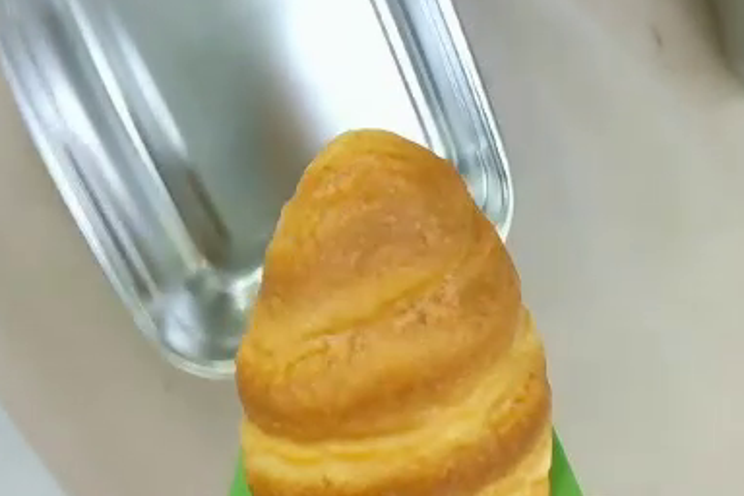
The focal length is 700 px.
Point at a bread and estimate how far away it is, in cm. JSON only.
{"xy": [394, 413], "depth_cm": 10.1}
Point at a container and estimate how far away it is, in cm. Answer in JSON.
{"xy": [217, 55], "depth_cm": 24.3}
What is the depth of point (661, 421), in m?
0.325
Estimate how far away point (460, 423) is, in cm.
10.2
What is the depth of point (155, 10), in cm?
23.4
